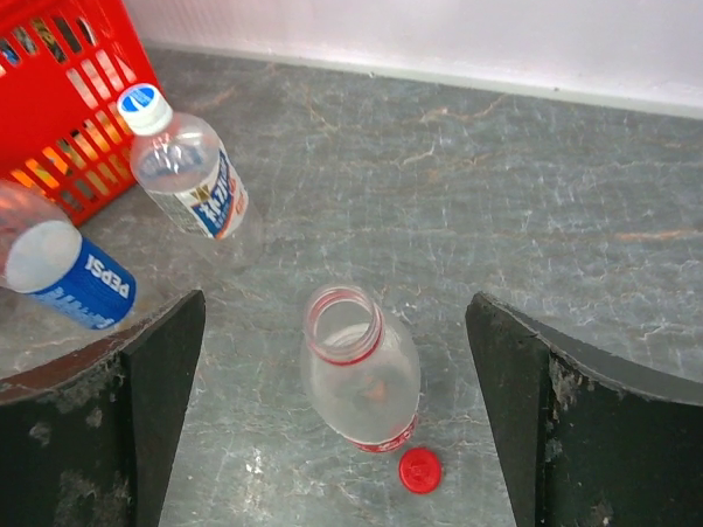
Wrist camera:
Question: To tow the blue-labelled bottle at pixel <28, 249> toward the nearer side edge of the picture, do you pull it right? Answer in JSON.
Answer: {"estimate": "no"}

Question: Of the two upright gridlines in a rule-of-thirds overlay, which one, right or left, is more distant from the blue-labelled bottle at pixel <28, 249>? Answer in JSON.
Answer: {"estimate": "right"}

